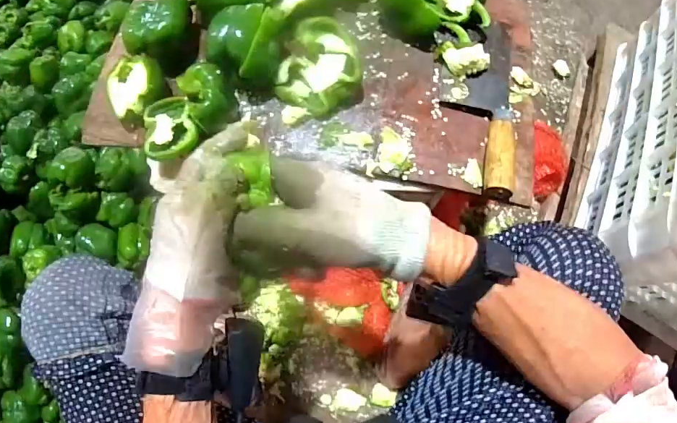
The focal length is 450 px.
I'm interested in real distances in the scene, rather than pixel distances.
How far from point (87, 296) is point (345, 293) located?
42.3 centimetres

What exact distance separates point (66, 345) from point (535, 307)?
0.358 m

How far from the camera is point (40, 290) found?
1.014ft

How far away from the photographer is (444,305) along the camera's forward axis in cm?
28.5

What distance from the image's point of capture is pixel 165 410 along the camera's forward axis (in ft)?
0.875

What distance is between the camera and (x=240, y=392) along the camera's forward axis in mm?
314

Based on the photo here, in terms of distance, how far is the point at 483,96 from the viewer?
1.519ft

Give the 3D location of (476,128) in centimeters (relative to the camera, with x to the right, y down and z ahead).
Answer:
(15.1, -9.6, 47.4)

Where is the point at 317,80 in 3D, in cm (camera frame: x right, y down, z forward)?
(-2.1, -13.7, 44.9)

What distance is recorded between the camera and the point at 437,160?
1.506 feet

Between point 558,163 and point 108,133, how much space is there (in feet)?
2.295

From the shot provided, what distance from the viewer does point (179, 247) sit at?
271mm

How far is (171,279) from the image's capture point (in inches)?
10.69

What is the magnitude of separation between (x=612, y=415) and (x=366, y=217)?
21.0 cm

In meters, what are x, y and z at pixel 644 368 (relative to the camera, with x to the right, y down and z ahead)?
(0.209, 0.094, 0.234)

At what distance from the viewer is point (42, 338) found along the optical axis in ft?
0.989
